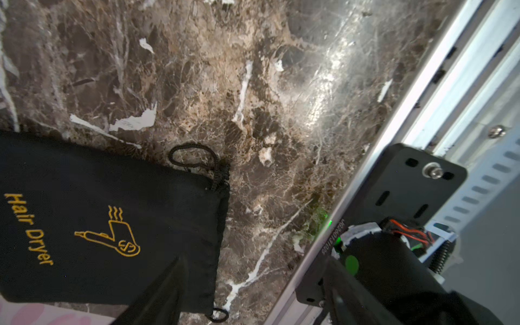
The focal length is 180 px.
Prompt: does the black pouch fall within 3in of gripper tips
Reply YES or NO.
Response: NO

